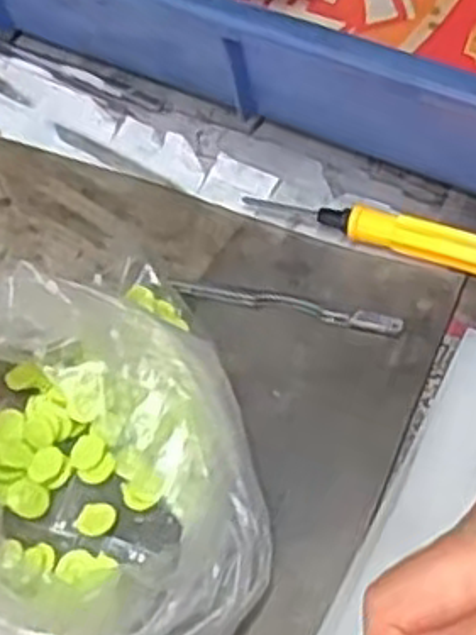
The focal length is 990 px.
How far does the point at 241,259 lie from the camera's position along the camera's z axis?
0.41 metres

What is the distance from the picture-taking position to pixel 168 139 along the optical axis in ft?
1.48

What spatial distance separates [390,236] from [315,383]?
0.07 metres

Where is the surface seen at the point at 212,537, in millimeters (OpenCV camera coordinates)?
(-7, 70, 333)

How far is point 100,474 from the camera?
0.37 m

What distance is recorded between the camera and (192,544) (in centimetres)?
33.8

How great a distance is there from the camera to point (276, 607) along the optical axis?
0.34 metres

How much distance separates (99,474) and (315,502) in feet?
0.25

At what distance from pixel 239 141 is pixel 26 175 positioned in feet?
0.32

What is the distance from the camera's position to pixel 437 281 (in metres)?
0.39

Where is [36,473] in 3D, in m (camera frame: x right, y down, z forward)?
(-0.069, 0.053, 0.369)

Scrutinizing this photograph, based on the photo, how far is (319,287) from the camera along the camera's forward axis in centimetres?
39.6

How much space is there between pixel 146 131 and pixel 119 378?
0.468ft

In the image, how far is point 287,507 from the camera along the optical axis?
1.158ft

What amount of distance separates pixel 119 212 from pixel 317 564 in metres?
0.18

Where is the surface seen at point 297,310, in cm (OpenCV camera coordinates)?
(2.4, -0.3, 39.1)

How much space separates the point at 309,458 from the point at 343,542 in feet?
0.11

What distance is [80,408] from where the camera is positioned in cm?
37.4
